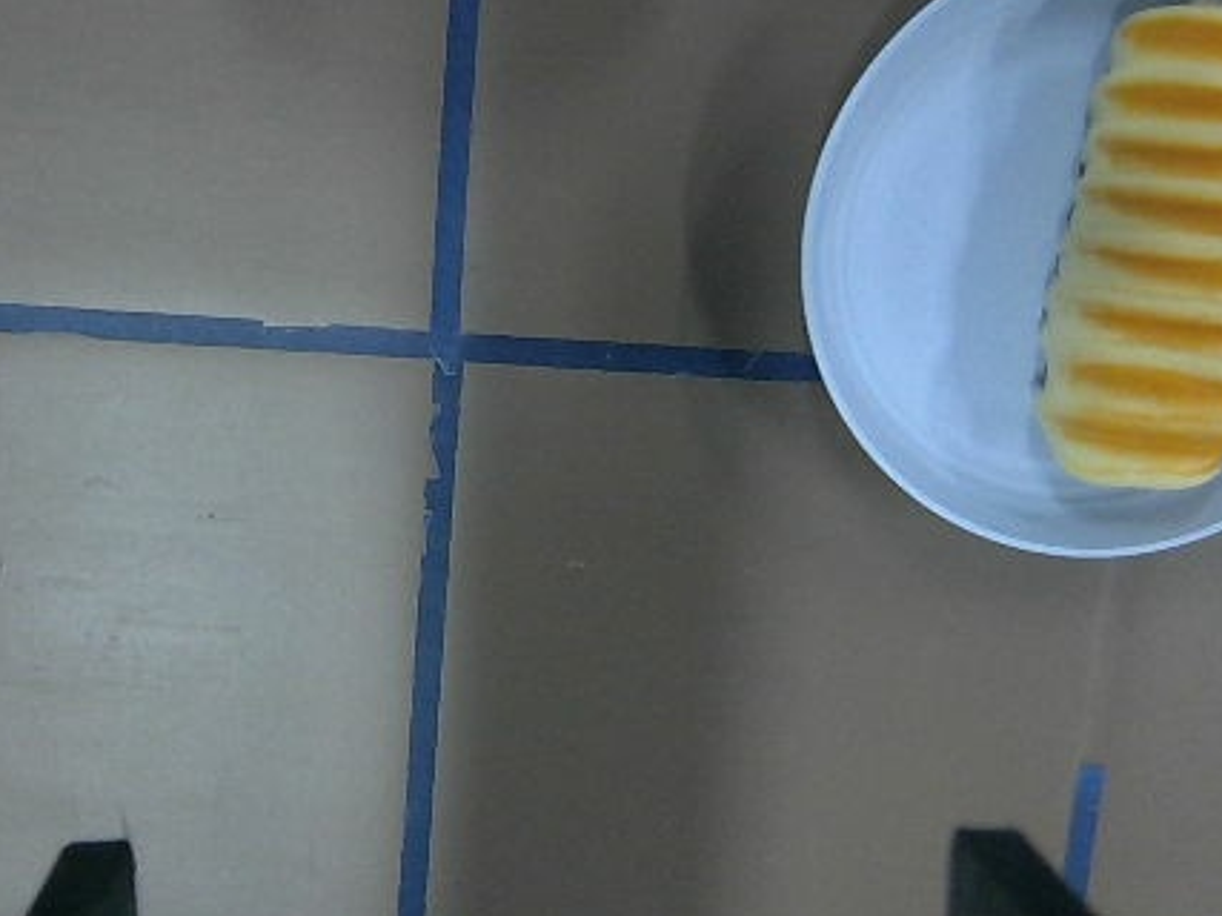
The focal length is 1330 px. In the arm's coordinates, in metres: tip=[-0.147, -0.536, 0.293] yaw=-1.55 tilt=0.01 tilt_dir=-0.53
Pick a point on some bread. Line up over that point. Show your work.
Bread: pixel (1157, 307)
Going straight down, the gripper lands at: (467, 465)
Offset right in the image ~ 0.212 m
Offset up in the image ~ 0.053 m
Image right, in the arm's axes = (cos(yaw), sin(yaw)) = (cos(-1.55), sin(-1.55)) = (0.021, -1.000)
Image up, in the arm's axes = (-sin(yaw), cos(yaw)) = (1.000, 0.021)
Move = offset right * image right + offset up * image up = 0.212 * (0.021, -1.000) + 0.053 * (1.000, 0.021) = (0.057, -0.211) m
Goal = tip + move = (-0.147, -0.536) + (0.057, -0.211) = (-0.090, -0.747) m
Length of the move = sqrt(0.057**2 + (-0.211)**2) = 0.219 m
Lined up to begin with (within 0.02 m)? 0.219 >= 0.02, so no
